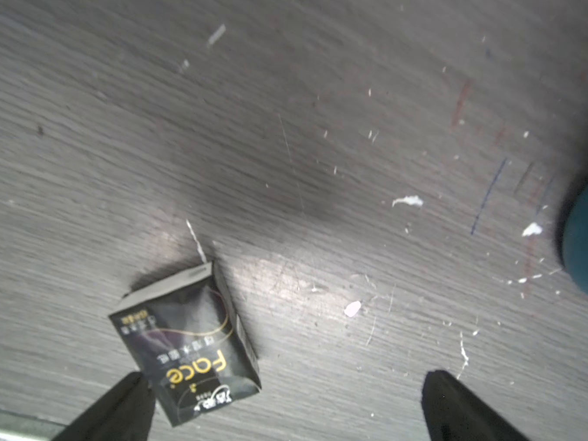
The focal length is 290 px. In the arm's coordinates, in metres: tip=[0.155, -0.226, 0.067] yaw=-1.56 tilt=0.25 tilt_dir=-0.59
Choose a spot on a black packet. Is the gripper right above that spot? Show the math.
Black packet: pixel (186, 343)
Going straight down, the gripper lands at: (264, 297)
Offset right in the picture ~ -0.036 m
Offset up in the picture ~ -0.005 m
Picture right, in the arm's axes = (cos(yaw), sin(yaw)) = (cos(-1.56), sin(-1.56)) = (0.011, -1.000)
Picture up, in the arm's axes = (-sin(yaw), cos(yaw)) = (1.000, 0.011)
Move = offset right * picture right + offset up * picture up = -0.036 * (0.011, -1.000) + (-0.005) * (1.000, 0.011) = (-0.005, 0.036) m
Target = tip + move = (0.155, -0.226) + (-0.005, 0.036) = (0.150, -0.190) m
Distance to move = sqrt((-0.005)**2 + 0.036**2) = 0.036 m
Lined up (within 0.02 m)? 0.036 >= 0.02, so no
